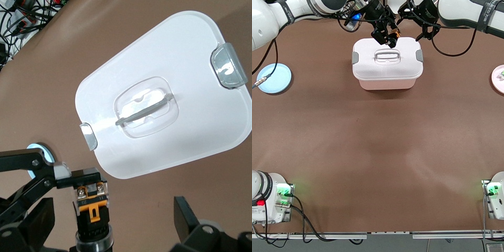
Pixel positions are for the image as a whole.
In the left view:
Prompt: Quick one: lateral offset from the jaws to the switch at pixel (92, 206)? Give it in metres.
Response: left 0.029

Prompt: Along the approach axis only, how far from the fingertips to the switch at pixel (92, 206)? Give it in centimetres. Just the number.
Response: 6.8

